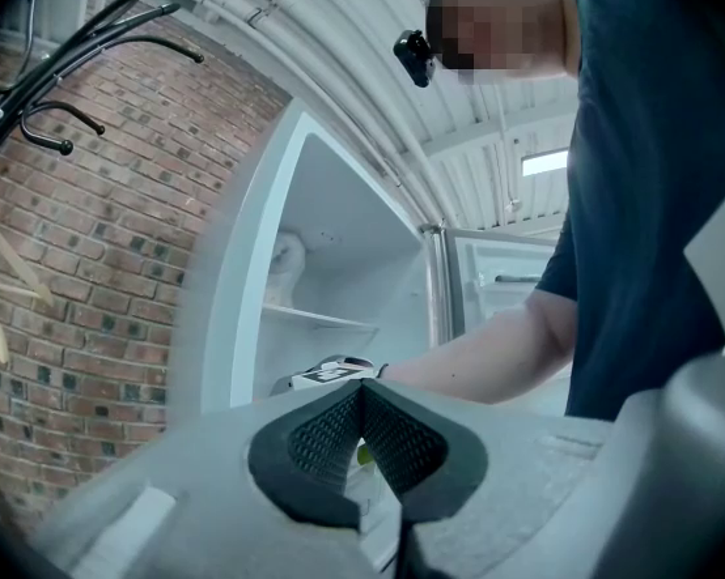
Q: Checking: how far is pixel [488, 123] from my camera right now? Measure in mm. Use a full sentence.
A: From the viewpoint of this photo, pixel [488, 123] is 1233 mm away.
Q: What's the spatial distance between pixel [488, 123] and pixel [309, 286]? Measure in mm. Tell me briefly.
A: Between pixel [488, 123] and pixel [309, 286], the distance is 2025 mm.
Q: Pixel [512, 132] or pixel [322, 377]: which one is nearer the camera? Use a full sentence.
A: From the camera's viewpoint, the closer of pixel [512, 132] and pixel [322, 377] is pixel [322, 377].
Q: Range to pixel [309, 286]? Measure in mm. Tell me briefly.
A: Pixel [309, 286] has a depth from the camera of 698 mm.
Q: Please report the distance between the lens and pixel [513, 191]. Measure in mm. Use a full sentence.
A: The distance between the camera and pixel [513, 191] comes out to 2036 mm.
